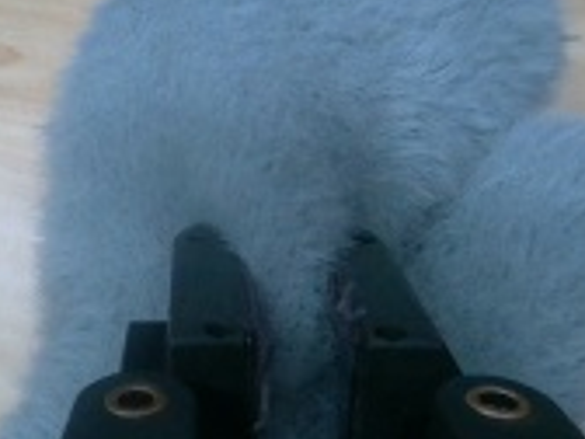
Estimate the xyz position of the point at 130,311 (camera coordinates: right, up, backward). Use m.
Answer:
(-0.021, -0.012, -0.098)

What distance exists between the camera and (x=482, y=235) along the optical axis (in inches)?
4.30

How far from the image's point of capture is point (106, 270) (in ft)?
0.329

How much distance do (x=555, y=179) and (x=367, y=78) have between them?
0.029 meters

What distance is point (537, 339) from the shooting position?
111 millimetres

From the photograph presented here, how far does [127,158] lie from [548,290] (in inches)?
2.44

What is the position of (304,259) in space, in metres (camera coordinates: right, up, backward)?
(0.001, -0.005, -0.096)

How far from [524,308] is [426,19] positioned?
1.70 inches

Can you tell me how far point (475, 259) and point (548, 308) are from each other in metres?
0.013

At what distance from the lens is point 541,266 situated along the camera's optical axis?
4.35 inches

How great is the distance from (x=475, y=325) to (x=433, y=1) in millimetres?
47

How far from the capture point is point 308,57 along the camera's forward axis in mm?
105

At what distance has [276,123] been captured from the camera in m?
0.099

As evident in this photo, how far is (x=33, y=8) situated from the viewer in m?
0.240

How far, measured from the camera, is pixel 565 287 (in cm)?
11.2

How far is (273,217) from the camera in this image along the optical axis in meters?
0.096

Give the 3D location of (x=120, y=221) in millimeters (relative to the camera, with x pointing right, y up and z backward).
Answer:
(-24, 0, -101)
